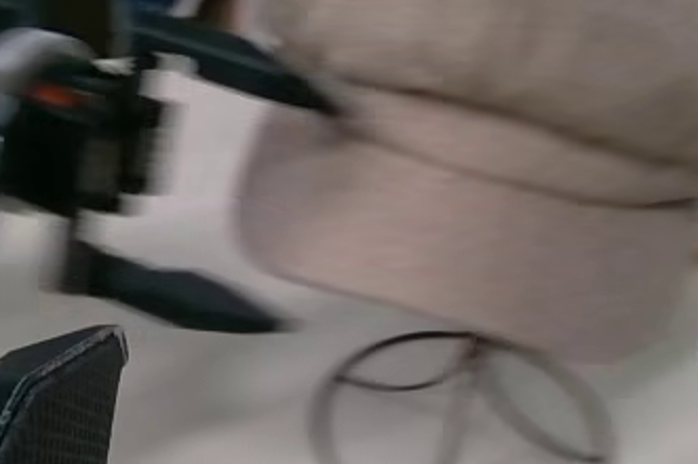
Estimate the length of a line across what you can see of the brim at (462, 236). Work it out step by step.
Actual span ≈ 5.2 cm
Edges: (443, 319), (477, 178)
Span in the image = √((477 − 443)² + (319 − 178)²) = 145 px
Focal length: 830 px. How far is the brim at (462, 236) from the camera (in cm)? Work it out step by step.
Depth = focal length × actual span / span in the image = 830 × 5.2 / 145 = 29.8 cm
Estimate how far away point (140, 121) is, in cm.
32.2
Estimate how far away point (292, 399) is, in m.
0.455
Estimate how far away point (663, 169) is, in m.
0.299
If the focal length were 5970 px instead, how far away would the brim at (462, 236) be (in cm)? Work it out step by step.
Depth = focal length × actual span / span in the image = 5970 × 5.2 / 145 = 214.1 cm
